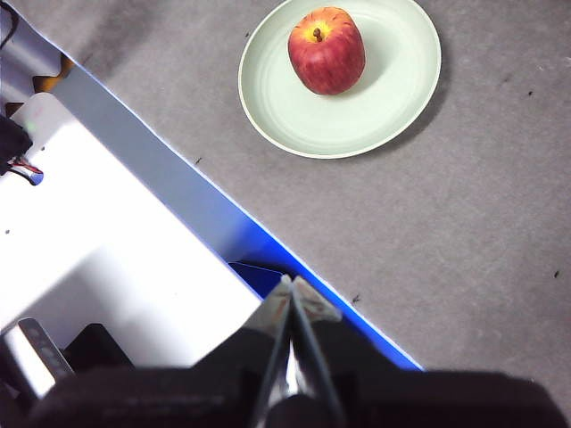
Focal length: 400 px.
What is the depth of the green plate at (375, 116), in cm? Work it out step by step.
True size ≈ 20.2 cm
Opposite edges: (238, 79), (438, 79)
Apparent size = 438 - 238 = 200 px
Depth = focal length · true size / apparent size = 400 · 20.2 / 200 = 40.4 cm
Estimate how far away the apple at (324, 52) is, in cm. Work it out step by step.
True size ≈ 6.8 cm
Opposite edges: (294, 70), (360, 33)
Apparent size = √((360 - 294)² + (70 - 33)²) = 76 px
Depth = focal length · true size / apparent size = 400 · 6.8 / 76 = 35.8 cm
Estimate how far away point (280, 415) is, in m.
0.079
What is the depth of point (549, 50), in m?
0.381
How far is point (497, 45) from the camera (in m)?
0.394
